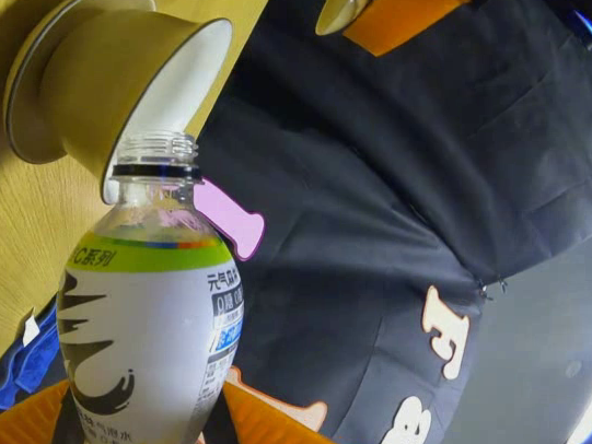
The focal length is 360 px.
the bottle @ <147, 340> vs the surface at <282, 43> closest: the bottle @ <147, 340>
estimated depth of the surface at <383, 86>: 869 mm
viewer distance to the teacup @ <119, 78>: 71 mm
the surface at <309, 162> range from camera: 928 mm
